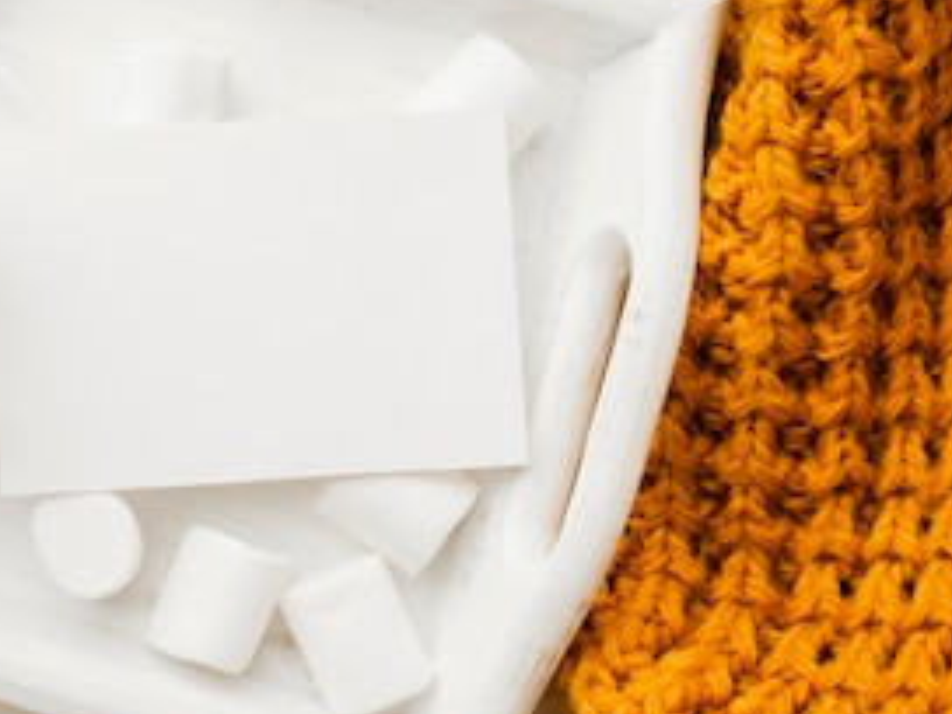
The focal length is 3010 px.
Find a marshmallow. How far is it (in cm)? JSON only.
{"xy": [400, 512], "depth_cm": 79.0}
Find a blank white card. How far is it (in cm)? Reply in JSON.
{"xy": [253, 302], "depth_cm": 79.7}
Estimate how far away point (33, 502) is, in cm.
80.1
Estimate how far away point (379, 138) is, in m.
0.795
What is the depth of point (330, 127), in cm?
79.6
